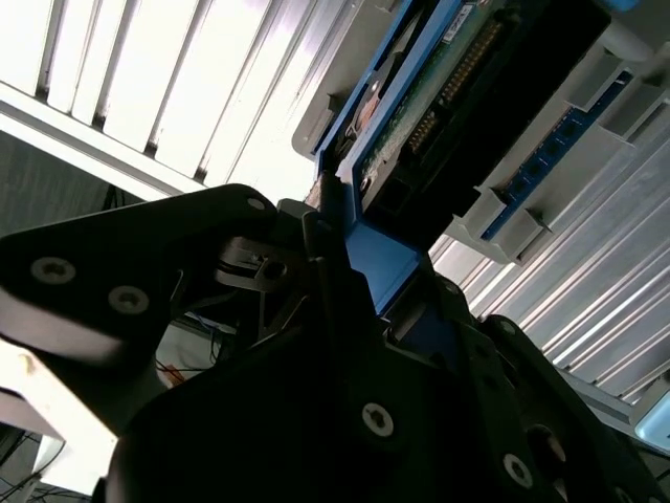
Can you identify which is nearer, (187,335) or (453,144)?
(453,144)

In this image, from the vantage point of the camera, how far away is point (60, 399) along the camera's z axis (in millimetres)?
64

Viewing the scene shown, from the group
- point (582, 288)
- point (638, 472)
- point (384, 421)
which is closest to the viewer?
point (384, 421)

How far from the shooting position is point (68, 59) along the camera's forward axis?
0.273 meters

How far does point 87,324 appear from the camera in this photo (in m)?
0.063

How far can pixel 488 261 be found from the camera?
35.1cm

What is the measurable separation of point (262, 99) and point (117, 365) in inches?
9.92

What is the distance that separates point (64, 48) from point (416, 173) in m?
0.277

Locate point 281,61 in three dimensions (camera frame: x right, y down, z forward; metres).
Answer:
(-0.035, -0.124, 0.272)

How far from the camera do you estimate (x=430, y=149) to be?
0.363ft

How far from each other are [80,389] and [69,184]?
4.190 feet

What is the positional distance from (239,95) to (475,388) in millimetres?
261

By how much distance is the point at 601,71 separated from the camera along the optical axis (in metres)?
0.255

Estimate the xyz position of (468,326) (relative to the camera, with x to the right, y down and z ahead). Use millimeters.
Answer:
(35, 20, 108)

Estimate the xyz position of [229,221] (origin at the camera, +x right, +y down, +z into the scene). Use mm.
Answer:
(-25, -7, 99)

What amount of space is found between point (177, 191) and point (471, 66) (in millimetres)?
272

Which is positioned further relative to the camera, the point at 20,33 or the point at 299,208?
the point at 20,33

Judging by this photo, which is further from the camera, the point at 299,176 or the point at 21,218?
the point at 21,218

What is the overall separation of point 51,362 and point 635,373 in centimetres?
50.5

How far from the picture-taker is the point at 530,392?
4.01 inches

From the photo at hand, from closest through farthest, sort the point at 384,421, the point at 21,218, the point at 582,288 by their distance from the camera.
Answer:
the point at 384,421, the point at 582,288, the point at 21,218

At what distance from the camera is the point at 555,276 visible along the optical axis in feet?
1.169

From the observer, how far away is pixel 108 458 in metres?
0.060
